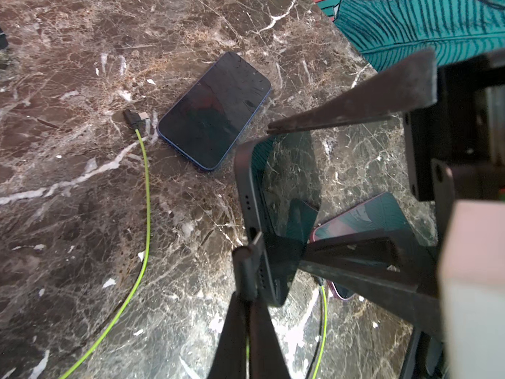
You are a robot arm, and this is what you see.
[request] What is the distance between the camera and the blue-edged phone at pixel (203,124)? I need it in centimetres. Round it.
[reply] 26 centimetres
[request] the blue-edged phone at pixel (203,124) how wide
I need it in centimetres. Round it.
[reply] 7 centimetres
